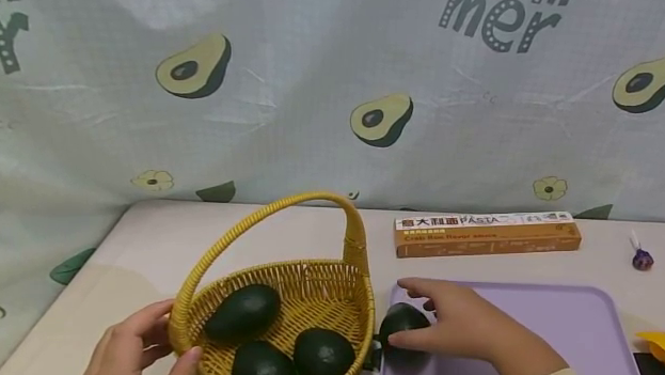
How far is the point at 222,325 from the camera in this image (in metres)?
0.600

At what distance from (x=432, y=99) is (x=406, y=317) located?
0.330 m

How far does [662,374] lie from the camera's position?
1.842ft

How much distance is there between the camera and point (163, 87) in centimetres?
68.8

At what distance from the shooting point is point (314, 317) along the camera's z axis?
649 millimetres

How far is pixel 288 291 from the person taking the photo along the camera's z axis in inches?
26.15

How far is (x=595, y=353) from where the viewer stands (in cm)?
55.7

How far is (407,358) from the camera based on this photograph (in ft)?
1.937

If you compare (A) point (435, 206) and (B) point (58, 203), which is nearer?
(B) point (58, 203)

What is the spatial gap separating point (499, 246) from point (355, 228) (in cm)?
25.8

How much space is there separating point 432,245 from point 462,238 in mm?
46

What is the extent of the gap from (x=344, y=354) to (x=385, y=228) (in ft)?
1.032

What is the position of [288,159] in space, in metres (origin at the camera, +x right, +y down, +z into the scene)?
(-0.064, -0.046, 0.808)

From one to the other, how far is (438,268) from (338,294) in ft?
0.478

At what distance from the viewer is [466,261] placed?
698mm

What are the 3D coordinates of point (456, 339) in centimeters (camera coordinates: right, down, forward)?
(11.7, 16.1, 46.6)

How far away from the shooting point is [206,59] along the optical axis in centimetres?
66.9

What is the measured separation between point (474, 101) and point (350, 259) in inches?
11.54

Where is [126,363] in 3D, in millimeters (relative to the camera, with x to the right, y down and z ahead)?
(-150, 145, 402)
